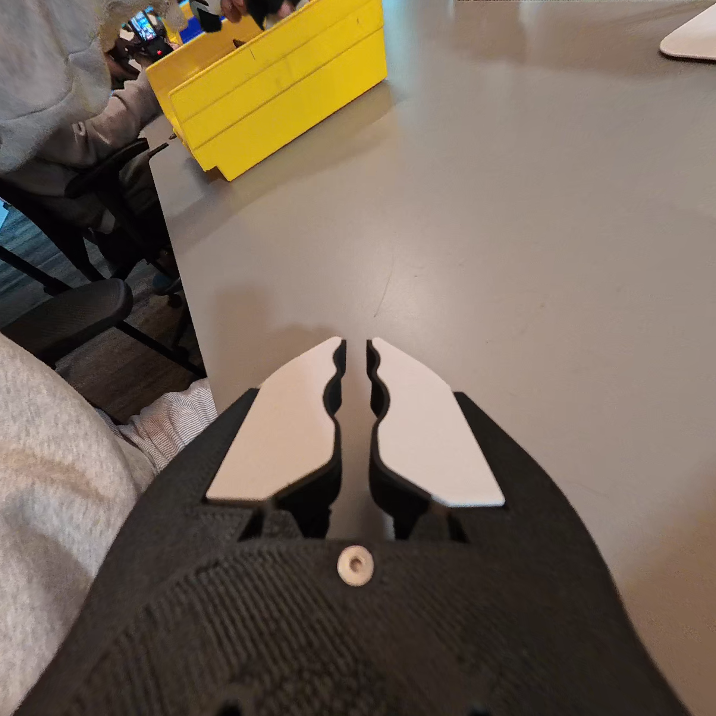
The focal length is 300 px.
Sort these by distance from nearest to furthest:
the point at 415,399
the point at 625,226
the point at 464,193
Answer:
the point at 415,399 < the point at 625,226 < the point at 464,193

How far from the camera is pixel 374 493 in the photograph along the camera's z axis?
79 millimetres

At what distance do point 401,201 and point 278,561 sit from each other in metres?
0.291

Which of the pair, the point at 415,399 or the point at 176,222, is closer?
the point at 415,399

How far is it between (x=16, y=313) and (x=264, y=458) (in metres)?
3.292

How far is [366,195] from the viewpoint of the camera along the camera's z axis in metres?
0.296

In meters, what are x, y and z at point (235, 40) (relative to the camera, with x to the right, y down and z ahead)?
(-0.183, -0.474, 0.448)

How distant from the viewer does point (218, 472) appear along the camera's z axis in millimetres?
69

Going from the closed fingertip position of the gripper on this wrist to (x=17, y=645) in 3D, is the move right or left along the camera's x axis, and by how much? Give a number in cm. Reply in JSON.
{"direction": "left", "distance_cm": 15.8}

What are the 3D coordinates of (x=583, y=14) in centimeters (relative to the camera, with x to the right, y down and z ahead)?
(26.0, -39.7, 34.7)

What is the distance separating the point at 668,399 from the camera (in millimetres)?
141

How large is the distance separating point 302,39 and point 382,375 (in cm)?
43.8

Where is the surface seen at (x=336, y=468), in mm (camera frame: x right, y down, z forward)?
(-5, 27, 73)

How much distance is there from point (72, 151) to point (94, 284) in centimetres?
64.8

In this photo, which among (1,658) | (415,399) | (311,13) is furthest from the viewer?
(311,13)

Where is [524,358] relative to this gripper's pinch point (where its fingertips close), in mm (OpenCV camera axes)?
(95, 7, 25)

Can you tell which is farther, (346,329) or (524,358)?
(346,329)

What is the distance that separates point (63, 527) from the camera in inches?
7.23

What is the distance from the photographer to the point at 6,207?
3.543m

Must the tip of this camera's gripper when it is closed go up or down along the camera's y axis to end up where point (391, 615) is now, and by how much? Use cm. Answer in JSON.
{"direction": "down", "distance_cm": 4.6}

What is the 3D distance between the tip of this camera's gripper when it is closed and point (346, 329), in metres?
0.076

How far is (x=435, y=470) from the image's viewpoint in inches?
2.81

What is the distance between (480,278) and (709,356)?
119mm

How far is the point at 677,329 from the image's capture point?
0.507 feet

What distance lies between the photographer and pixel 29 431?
0.206 m

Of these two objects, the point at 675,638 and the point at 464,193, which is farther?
the point at 464,193

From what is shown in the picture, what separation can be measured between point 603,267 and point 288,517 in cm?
22.4
